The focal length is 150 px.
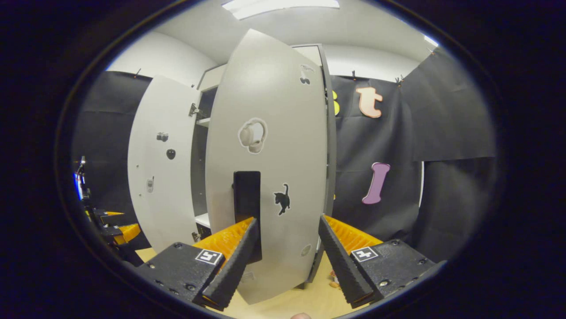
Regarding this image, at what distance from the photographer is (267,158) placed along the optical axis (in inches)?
8.27

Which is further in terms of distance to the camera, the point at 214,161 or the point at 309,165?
the point at 309,165

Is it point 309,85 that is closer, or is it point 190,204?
point 309,85

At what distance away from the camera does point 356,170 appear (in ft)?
2.38

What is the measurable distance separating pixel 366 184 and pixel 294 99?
716 millimetres

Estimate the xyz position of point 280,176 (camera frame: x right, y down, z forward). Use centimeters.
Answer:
(-0.5, 2.6, 22.6)

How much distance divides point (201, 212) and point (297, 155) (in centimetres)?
50.3

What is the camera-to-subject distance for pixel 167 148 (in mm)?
352

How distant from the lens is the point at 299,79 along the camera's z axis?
25.1 centimetres

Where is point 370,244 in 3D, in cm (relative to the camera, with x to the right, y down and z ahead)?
(6.8, 7.3, 7.6)

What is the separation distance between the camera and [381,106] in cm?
67.0

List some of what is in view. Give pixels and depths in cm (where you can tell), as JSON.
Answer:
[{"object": "headphone sticker", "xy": [253, 135], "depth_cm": 19.4}, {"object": "black handle", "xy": [247, 199]}, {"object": "cat sticker", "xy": [282, 199]}]

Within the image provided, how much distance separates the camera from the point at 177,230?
1.151 ft

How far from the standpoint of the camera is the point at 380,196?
0.68 meters

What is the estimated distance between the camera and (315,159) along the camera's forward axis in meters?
0.28

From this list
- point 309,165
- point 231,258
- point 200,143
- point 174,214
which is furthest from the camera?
point 200,143

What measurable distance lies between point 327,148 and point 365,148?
21.87 inches

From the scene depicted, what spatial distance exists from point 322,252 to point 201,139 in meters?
0.63
